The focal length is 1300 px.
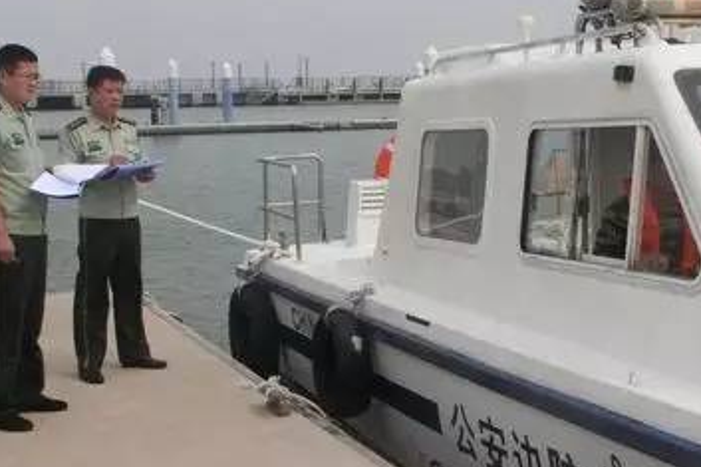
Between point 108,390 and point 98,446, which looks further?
point 108,390

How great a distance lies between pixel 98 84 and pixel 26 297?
1.31 m

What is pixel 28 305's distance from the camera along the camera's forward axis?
19.5 ft

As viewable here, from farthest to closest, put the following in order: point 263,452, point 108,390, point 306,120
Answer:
point 306,120, point 108,390, point 263,452

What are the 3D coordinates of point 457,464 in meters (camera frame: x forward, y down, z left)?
(5.49, 0.97, -0.45)

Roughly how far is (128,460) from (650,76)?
2.52 m

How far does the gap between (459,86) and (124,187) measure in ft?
6.53

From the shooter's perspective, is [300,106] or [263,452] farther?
[300,106]

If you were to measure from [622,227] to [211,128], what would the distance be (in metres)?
42.9

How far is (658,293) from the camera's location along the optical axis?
4.28 m

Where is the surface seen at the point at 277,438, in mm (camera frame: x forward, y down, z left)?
(5483, 851, 301)

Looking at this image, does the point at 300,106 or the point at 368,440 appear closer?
the point at 368,440

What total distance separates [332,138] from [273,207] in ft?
120

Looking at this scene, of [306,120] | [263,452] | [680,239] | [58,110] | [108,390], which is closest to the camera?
[680,239]

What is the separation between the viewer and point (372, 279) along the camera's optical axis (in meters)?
6.50

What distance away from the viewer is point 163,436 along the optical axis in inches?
221

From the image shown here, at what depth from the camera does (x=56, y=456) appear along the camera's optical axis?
210 inches

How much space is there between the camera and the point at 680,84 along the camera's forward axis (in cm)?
438

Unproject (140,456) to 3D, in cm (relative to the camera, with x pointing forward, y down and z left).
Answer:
(530, 89, 83)

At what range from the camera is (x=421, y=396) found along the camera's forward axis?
18.7ft

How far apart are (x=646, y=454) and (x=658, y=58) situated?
1388 mm

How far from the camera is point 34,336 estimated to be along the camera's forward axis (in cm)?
607

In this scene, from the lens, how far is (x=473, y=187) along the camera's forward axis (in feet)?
18.2
